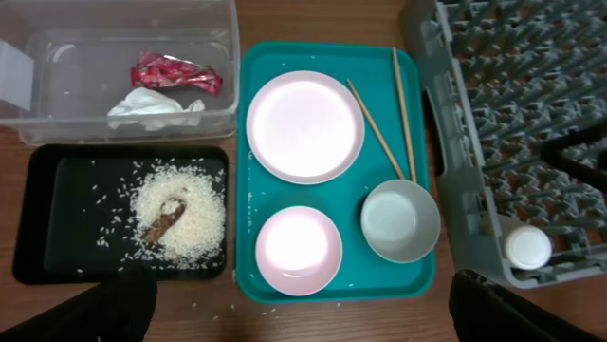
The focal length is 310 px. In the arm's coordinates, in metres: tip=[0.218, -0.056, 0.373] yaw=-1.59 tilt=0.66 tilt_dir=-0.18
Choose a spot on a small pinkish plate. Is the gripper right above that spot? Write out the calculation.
Small pinkish plate: at (298, 248)
Where the gripper would land: (272, 242)
Offset right in the picture: about 0.038 m
Offset up in the picture: about -0.009 m
Picture right, in the arm's axes = (cos(yaw), sin(yaw)) = (cos(-1.59), sin(-1.59)) = (-0.019, -1.000)
Picture up, in the arm's axes = (-sin(yaw), cos(yaw)) = (1.000, -0.019)
Move = offset right * picture right + offset up * picture up = 0.038 * (-0.019, -1.000) + (-0.009) * (1.000, -0.019) = (-0.010, -0.038) m
New position = tip + move = (0.218, -0.056) + (-0.010, -0.038) = (0.208, -0.094) m
Length of the move = sqrt((-0.010)^2 + (-0.038)^2) = 0.039 m
Lined up (within 0.02 m)? 0.039 >= 0.02, so no
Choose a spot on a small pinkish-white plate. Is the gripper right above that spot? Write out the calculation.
Small pinkish-white plate: at (304, 115)
Where the gripper would land: (272, 242)
Offset right in the picture: about 0.047 m
Offset up in the picture: about 0.201 m
Picture right, in the arm's axes = (cos(yaw), sin(yaw)) = (cos(-1.59), sin(-1.59)) = (-0.019, -1.000)
Picture up, in the arm's axes = (-sin(yaw), cos(yaw)) = (1.000, -0.019)
Move = offset right * picture right + offset up * picture up = 0.047 * (-0.019, -1.000) + 0.201 * (1.000, -0.019) = (0.200, -0.051) m
New position = tip + move = (0.218, -0.056) + (0.200, -0.051) = (0.418, -0.107) m
Length of the move = sqrt(0.200^2 + (-0.051)^2) = 0.206 m
Lined up (within 0.02 m)? 0.206 >= 0.02, so no
